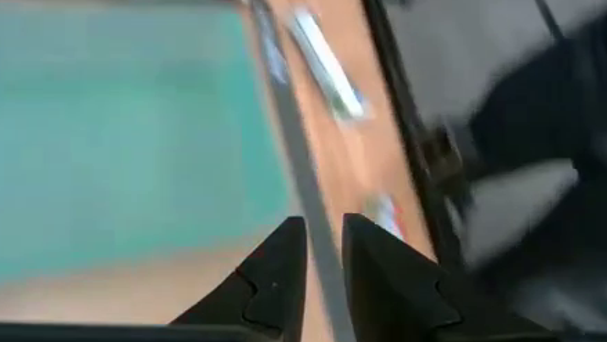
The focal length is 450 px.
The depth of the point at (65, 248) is 31.5 cm.
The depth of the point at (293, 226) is 9.8 cm.
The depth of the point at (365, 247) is 8.7 cm.
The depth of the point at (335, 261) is 39.2 cm.
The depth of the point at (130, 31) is 35.5 cm.
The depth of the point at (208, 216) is 36.6 cm.
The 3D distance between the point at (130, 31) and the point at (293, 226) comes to 31.9 cm.
